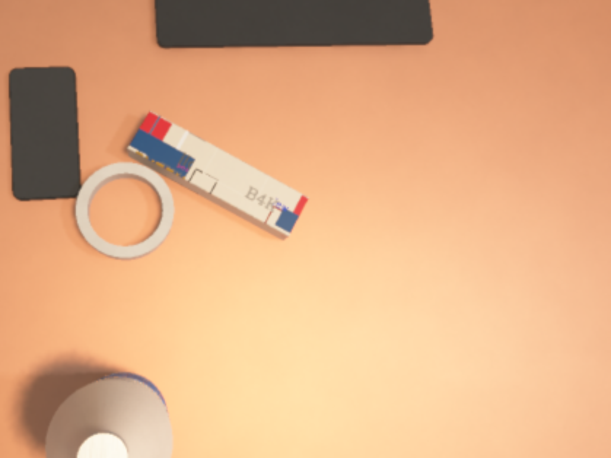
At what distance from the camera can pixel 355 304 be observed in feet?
2.679

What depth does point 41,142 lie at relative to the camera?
770 mm

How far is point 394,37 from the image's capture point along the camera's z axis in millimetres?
863

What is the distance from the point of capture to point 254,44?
83.1 cm

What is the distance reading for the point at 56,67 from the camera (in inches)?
30.92

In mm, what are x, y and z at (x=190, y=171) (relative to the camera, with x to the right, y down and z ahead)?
(-119, -59, 768)

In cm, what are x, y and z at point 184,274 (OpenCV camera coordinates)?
(-12.7, 4.8, 78.6)

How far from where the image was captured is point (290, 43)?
83.9 cm

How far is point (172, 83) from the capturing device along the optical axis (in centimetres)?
81.6

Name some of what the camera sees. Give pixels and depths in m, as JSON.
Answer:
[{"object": "bottle", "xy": [111, 442], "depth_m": 0.453}, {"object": "phone", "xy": [44, 133], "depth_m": 0.772}]

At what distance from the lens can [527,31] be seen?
91.1cm
